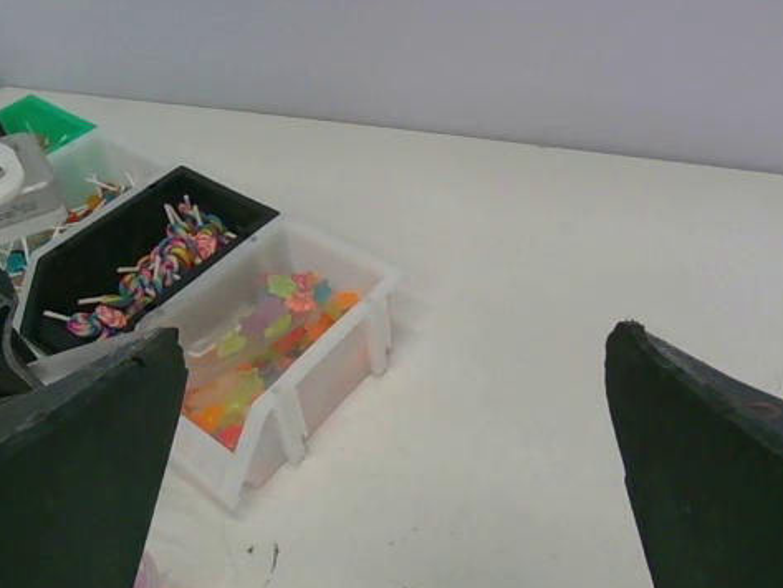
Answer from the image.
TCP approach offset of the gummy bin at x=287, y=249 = 271 millimetres
